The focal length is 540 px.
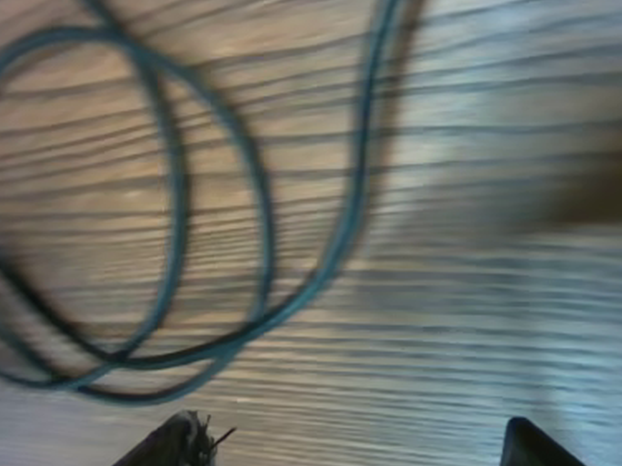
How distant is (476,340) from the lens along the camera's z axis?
142mm

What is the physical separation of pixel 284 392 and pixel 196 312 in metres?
0.039

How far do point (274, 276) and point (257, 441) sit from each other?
0.064 metres

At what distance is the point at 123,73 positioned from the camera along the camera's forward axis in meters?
0.168

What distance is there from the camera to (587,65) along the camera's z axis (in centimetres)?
11.3

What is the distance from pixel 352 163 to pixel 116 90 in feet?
0.259

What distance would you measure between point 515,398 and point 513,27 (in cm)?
9.5

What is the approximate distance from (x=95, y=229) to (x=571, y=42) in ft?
0.516

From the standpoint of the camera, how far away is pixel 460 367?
0.146 m

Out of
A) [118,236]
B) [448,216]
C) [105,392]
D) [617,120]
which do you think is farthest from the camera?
[105,392]

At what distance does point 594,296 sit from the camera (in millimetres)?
125

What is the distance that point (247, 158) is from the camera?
0.516 feet

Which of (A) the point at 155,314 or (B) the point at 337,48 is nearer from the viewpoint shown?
(B) the point at 337,48

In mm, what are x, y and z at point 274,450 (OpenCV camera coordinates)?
(-12, 75, 185)

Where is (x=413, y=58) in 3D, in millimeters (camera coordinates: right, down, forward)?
(25, -42, 129)

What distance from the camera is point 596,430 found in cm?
13.4

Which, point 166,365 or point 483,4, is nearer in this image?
point 483,4

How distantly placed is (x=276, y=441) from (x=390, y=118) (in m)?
0.115

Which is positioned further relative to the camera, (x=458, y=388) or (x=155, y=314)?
(x=155, y=314)

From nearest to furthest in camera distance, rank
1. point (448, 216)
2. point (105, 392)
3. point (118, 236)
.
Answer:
point (448, 216) → point (118, 236) → point (105, 392)

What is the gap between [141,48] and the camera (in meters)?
0.162

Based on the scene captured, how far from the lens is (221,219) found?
167 millimetres

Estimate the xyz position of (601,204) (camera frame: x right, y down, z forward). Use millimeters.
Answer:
(68, -7, 119)
